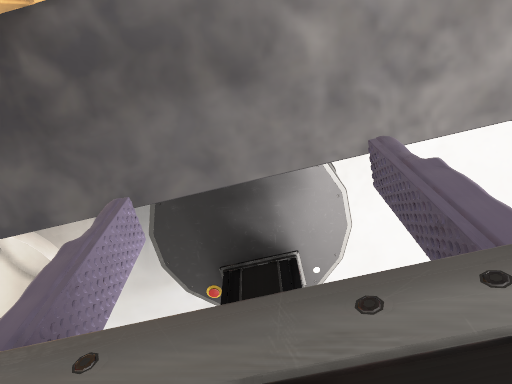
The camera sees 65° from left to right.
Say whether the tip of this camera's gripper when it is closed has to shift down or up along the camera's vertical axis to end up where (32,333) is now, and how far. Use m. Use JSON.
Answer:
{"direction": "down", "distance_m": 0.036}

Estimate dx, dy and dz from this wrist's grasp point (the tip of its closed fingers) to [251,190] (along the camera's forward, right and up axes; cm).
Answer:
(92.2, -1.1, 0.4)

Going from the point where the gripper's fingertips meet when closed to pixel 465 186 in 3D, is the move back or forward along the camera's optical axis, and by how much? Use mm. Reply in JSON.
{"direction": "back", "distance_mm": 69}

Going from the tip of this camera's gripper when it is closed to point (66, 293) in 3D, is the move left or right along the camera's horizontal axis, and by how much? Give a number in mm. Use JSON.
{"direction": "left", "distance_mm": 55}

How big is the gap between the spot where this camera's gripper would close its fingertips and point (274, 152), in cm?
17.1

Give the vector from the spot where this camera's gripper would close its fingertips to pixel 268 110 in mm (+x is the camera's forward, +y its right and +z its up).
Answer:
(151, 12, 69)

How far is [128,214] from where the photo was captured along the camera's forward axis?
0.180 metres

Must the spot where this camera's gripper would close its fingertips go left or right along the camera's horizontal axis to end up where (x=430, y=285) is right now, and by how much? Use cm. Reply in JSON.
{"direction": "right", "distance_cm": 3.1}

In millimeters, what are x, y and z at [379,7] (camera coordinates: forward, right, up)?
(306, 95, 141)

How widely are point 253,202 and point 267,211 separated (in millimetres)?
49

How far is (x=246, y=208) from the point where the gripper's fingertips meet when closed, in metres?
0.945

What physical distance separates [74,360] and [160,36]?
0.941 ft

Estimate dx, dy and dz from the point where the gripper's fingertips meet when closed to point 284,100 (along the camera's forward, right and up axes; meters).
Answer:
(0.148, 0.026, 0.076)

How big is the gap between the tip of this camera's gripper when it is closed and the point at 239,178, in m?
0.176

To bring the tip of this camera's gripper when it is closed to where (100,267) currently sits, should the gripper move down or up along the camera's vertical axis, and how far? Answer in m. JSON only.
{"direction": "down", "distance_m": 0.027}

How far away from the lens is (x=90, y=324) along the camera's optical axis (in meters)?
0.130

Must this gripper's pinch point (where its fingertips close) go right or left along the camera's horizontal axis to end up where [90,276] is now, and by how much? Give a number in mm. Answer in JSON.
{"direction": "left", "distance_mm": 54}

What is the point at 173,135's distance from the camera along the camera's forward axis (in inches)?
13.54

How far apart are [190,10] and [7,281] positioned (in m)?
1.458

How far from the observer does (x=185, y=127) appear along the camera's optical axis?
0.341 metres
